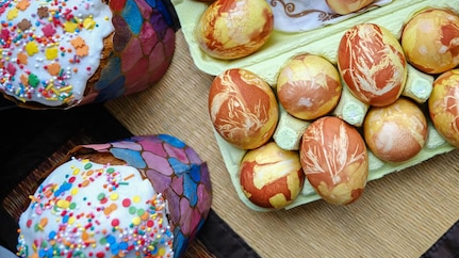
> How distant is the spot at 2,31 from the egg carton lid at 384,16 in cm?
25.4
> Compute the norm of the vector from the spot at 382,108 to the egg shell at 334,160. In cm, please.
5.1
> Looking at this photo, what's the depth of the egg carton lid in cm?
55.7
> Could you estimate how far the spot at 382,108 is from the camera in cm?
54.1
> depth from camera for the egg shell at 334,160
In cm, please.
52.0
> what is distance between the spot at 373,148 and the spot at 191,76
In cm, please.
15.7
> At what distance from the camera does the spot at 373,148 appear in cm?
53.9
